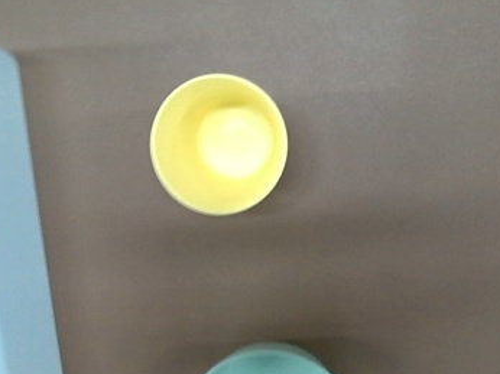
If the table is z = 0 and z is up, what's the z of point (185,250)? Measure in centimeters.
Relative to the table, the height of point (185,250) is 0.0cm.
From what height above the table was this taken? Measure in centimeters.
The camera is 39.7cm above the table.
